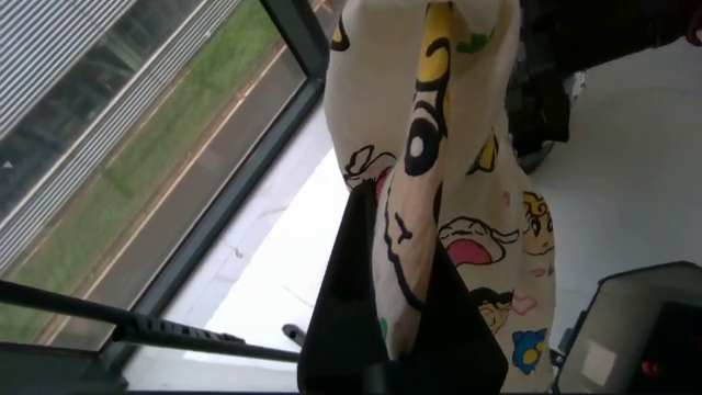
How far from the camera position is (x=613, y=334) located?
712 mm

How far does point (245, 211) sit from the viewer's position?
4.662 feet

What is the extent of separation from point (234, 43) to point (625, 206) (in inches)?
54.06

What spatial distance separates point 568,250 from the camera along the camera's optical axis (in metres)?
1.039

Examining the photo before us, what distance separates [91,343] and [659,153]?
1.909 metres

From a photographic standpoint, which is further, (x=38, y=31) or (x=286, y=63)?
(x=286, y=63)

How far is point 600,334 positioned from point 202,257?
125.2cm

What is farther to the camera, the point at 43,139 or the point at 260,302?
the point at 260,302

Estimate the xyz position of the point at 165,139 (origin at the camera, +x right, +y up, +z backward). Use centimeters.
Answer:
(-59.7, 19.3, -118.3)

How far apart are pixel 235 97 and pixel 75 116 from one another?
51.8cm

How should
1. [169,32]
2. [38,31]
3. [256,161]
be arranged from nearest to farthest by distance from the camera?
[38,31] < [169,32] < [256,161]

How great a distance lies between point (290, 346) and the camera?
3.742 ft

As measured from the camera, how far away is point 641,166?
107.6 centimetres

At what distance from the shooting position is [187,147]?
125.1 centimetres

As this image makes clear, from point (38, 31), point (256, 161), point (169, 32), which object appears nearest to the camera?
point (38, 31)

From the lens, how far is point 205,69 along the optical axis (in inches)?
48.13

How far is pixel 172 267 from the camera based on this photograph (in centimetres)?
131.7

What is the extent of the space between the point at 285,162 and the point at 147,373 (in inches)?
35.12

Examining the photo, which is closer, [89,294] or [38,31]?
[38,31]

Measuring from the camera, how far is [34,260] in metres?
0.993

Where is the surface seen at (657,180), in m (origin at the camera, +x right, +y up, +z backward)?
(0.914, 0.052, -1.043)

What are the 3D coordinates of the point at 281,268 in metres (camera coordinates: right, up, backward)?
(-0.229, -0.247, -1.271)

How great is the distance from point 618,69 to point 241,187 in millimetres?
1414
